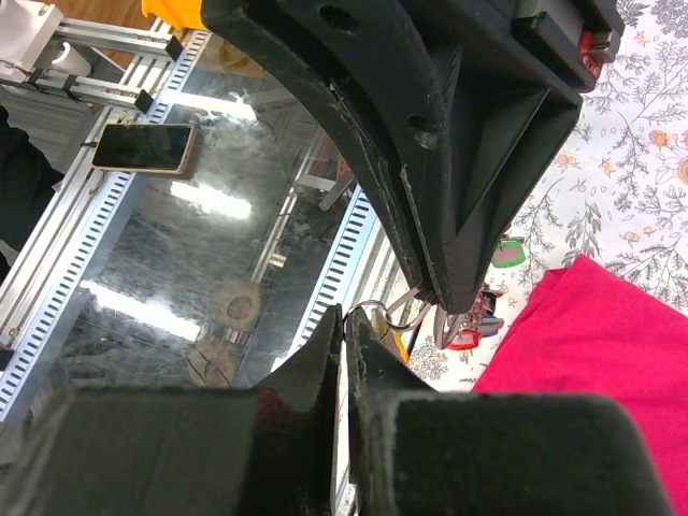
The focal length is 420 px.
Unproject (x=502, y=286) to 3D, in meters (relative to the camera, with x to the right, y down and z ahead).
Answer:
(0.173, 0.026, 0.470)

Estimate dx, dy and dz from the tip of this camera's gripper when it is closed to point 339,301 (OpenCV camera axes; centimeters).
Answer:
(-1.0, 2.8, 35.5)

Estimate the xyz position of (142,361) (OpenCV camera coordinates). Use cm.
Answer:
(-26.3, 12.7, 53.6)

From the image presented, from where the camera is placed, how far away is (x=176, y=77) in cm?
67.1

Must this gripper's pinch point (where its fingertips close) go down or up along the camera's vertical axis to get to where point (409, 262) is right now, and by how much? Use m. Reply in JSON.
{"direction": "up", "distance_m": 0.019}

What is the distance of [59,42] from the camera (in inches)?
28.81

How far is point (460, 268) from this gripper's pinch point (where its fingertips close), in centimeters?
4.3

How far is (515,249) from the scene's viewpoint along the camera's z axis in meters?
0.48

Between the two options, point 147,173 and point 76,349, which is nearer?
point 76,349

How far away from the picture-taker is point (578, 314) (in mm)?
422

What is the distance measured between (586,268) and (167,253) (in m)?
0.52

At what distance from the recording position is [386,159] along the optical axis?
0.387ft

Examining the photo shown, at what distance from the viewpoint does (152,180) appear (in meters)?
0.62

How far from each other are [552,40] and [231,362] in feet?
1.59

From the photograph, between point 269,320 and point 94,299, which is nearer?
point 269,320

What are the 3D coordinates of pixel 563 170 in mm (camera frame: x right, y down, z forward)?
(255, -109, 494)

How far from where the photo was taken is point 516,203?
141 mm

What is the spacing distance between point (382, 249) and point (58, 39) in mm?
702

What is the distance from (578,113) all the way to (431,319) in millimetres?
362

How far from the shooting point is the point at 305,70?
99 millimetres

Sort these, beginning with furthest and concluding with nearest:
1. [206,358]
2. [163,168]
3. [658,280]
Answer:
[163,168]
[206,358]
[658,280]

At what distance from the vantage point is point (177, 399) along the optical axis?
3.4 cm

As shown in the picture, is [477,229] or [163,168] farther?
[163,168]

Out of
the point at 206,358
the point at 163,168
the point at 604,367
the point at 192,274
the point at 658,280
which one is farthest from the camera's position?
the point at 163,168

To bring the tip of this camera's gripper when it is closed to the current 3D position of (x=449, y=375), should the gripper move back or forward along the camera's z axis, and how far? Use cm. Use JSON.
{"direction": "forward", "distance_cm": 30.4}

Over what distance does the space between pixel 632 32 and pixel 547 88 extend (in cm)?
57.0

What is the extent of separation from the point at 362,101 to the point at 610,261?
1.471 feet
